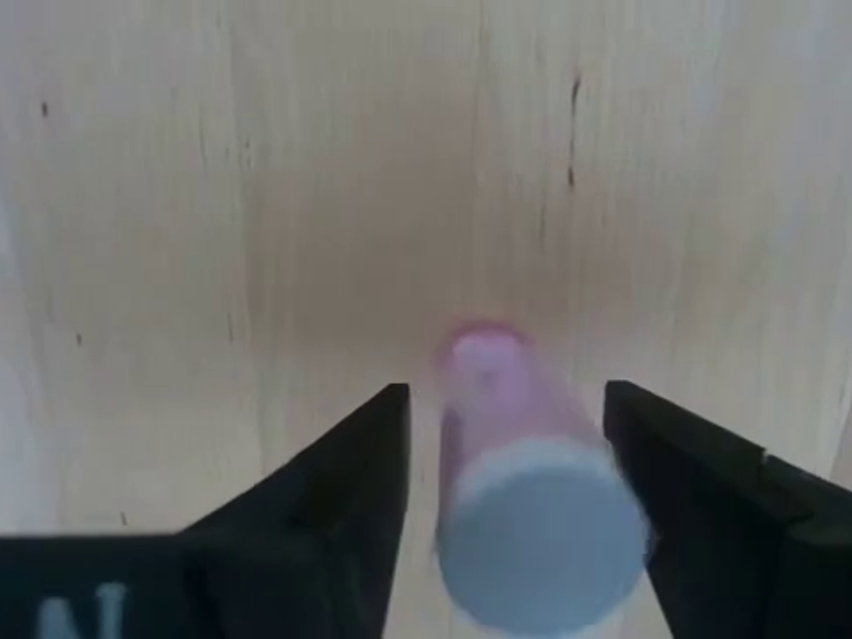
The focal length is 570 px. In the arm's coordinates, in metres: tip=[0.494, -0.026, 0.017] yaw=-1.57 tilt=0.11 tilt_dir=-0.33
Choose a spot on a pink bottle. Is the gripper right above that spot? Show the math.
Pink bottle: at (515, 471)
Where the gripper would land: (511, 413)
Gap right in the image ≈ -0.004 m
Gap up in the image ≈ 0.009 m, after correcting for the viewing angle (in raw pixels, the point is below the landing spot)
Image right, in the arm's axes = (cos(yaw), sin(yaw)) = (cos(-1.57), sin(-1.57)) = (0.001, -1.000)
Image up, in the arm's axes = (-sin(yaw), cos(yaw)) = (1.000, 0.001)
Move = gap right × image right + gap up × image up = -0.004 × (0.001, -1.000) + 0.009 × (1.000, 0.001) = (0.009, 0.004) m
Goal = tip + move = (0.494, -0.026) + (0.009, 0.004) = (0.503, -0.022) m
Distance to move = √(0.009² + 0.004²) = 0.010 m
Lined up (within 0.02 m)? 0.010 < 0.02, so yes
